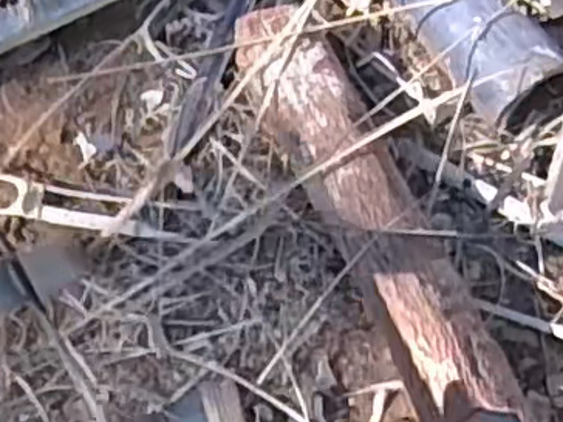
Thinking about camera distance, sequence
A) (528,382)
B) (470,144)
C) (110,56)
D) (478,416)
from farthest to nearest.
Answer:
(110,56) → (470,144) → (528,382) → (478,416)

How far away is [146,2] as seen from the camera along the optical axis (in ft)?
2.774

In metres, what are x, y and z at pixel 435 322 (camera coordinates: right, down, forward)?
(0.112, 0.081, 0.632)

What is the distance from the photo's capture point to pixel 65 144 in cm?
80.3

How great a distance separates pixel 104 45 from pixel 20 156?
12.9 cm

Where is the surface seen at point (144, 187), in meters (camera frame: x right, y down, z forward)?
(-0.112, -0.019, 0.739)

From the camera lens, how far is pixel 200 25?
820 mm

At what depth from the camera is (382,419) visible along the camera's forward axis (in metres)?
0.679

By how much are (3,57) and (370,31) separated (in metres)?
0.339

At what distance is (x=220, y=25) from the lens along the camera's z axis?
81.8 cm

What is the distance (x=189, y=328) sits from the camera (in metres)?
0.721

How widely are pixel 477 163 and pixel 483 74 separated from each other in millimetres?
77

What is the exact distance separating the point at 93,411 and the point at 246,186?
217 millimetres

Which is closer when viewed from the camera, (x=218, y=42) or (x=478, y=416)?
(x=478, y=416)

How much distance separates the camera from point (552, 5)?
30.79 inches

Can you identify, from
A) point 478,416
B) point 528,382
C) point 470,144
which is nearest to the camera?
point 478,416

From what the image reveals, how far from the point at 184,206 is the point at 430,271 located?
221 mm

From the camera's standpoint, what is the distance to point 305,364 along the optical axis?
697 mm

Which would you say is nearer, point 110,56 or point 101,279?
point 101,279

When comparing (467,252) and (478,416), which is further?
(467,252)

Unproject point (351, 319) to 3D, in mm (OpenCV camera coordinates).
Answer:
(57, 87, 711)

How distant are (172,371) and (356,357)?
14.5 centimetres

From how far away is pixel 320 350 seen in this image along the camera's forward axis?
0.696 metres
